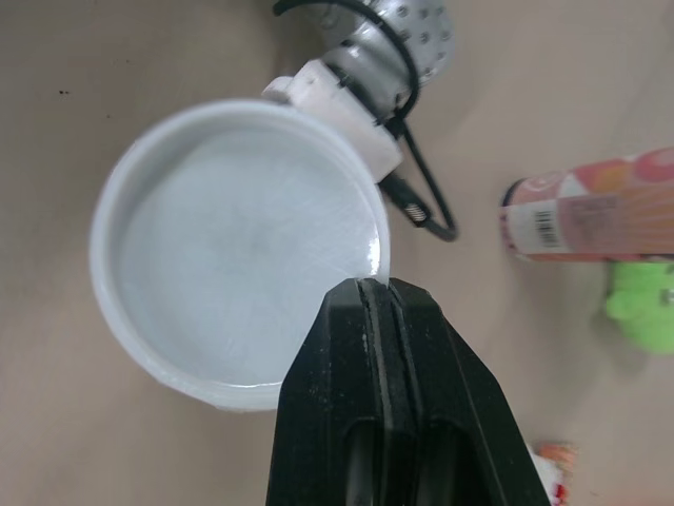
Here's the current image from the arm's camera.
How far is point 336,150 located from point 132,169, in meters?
0.048
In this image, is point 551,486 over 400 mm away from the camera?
no
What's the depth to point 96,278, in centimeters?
8.7
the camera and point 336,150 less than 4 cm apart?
no
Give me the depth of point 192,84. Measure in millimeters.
224
